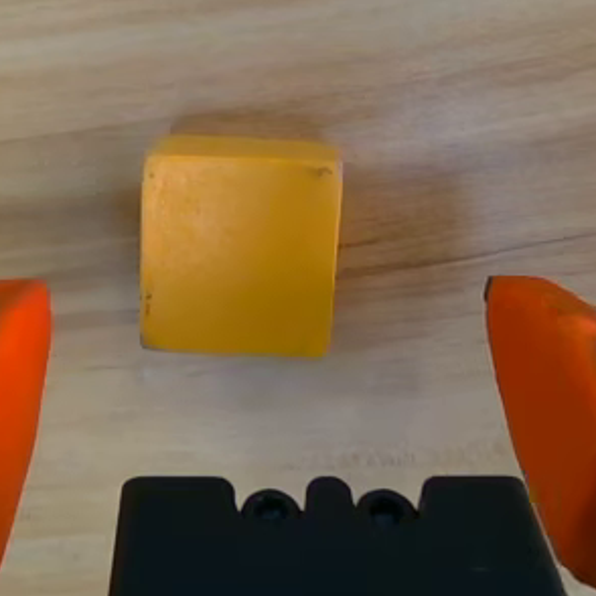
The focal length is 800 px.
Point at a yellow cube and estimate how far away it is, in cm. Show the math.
Position in the image: (240, 211)
Opposite edges: (142, 241), (334, 250)
Apparent size = √((334 - 142)² + (250 - 241)²) = 192 px
Physical size ≈ 3.8 cm
Distance from the camera = focal length · physical size / apparent size = 800 · 3.8 / 192 = 15.8 cm
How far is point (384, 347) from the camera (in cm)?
20.0
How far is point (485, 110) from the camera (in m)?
0.18
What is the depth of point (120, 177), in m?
0.19
